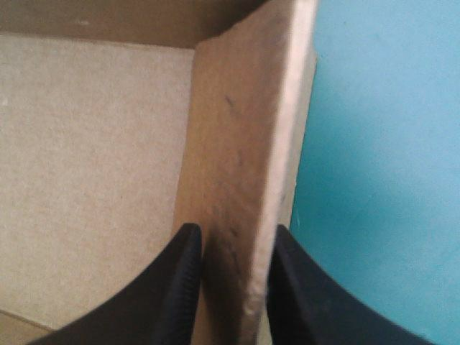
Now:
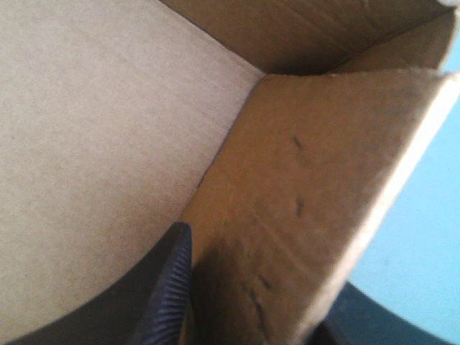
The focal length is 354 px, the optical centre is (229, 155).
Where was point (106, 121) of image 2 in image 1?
[93, 63]
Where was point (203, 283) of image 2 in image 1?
moved
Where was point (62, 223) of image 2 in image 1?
[75, 145]
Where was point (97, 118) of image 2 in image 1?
[87, 62]
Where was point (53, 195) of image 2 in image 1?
[67, 125]
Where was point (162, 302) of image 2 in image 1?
on the gripper
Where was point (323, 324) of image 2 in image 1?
on the gripper
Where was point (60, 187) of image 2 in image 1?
[71, 119]
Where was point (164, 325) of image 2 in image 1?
on the gripper
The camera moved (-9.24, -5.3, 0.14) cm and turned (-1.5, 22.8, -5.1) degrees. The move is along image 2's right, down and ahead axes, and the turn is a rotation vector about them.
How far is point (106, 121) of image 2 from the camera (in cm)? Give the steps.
Same point in image 1: (93, 63)
Lens distortion: small
With the camera's turn undone = (93, 63) rotated by (1.5, -22.8, 5.1) degrees = (-99, 2)
Parallax in x = -99 − 106 = -205 px
Pixels from centre = -99 − 229 = -328 px
Depth = (focal length × move right − pixels from centre × move ahead) ÷ parallax = (354 × (-9.24) − (-328) × 0.14) ÷ (-205) = (-3270.96 − (-45.92)) ÷ (-205) = -3225.04 ÷ (-205) = 15.7 cm
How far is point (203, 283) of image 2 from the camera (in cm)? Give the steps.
Same point in image 1: it moved, so can't triangulate
Depth by eye ≈ 11.0 cm
